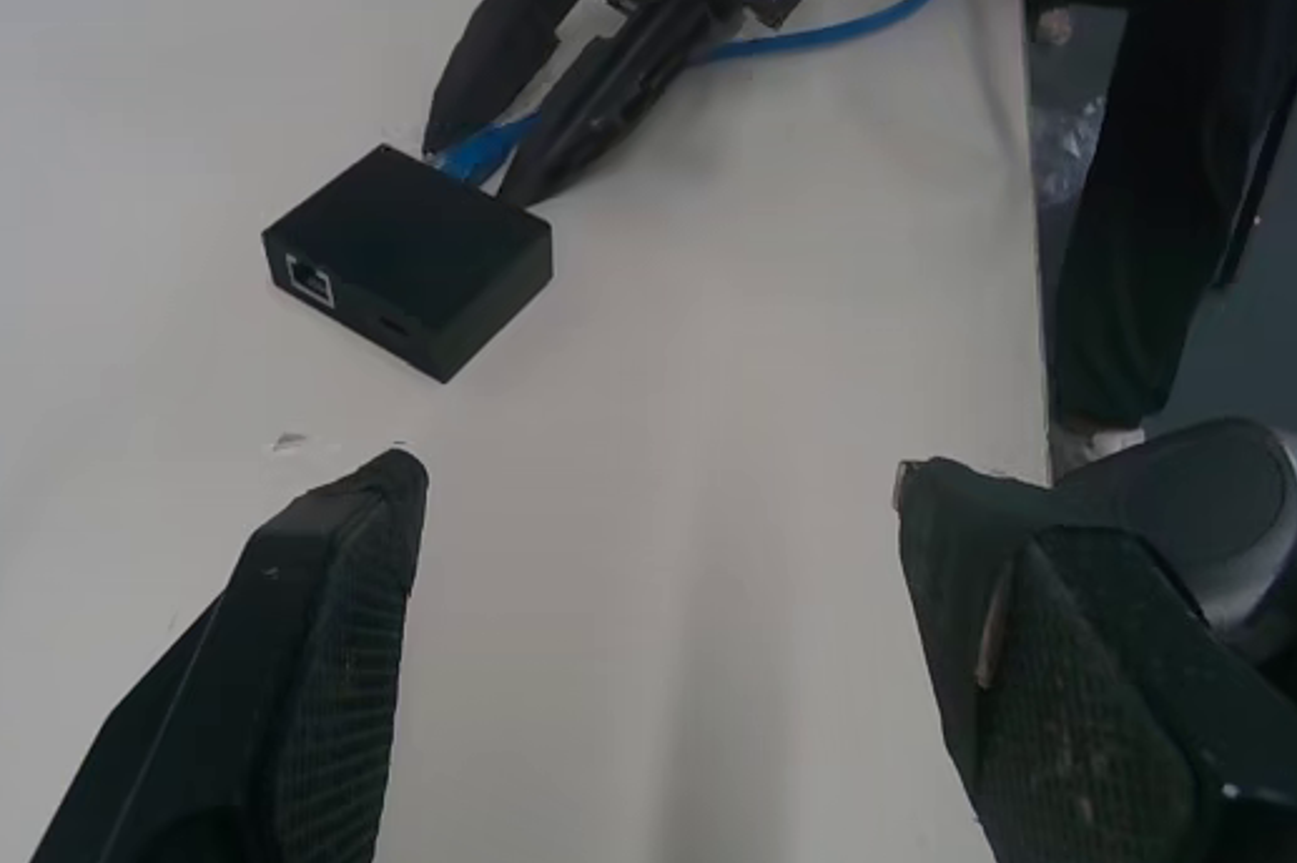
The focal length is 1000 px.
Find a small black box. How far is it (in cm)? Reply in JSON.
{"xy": [400, 252], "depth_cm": 22.8}
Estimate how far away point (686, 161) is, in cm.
27.7
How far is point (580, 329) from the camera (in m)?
0.239
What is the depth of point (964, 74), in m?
0.310
